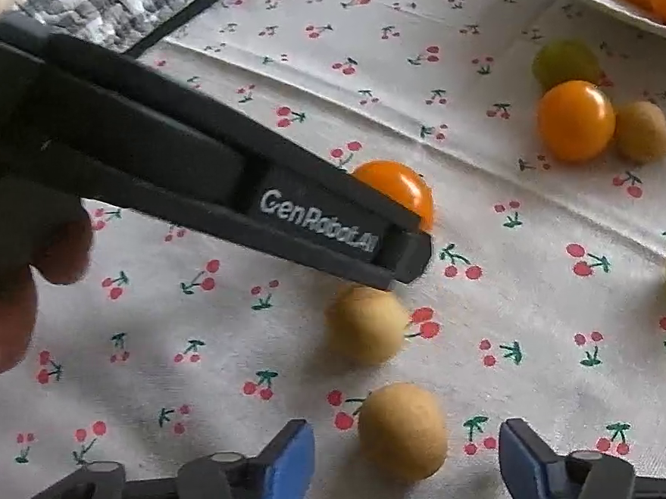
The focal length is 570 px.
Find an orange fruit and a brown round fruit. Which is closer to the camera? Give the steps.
Orange fruit: pixel (574, 116), depth ≈ 20.4 cm
Brown round fruit: pixel (401, 423), depth ≈ 13.4 cm
Depths: 13.4 < 20.4
Closer: brown round fruit
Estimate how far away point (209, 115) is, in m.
0.074
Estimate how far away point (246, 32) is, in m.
0.297
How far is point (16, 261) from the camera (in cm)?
10.3
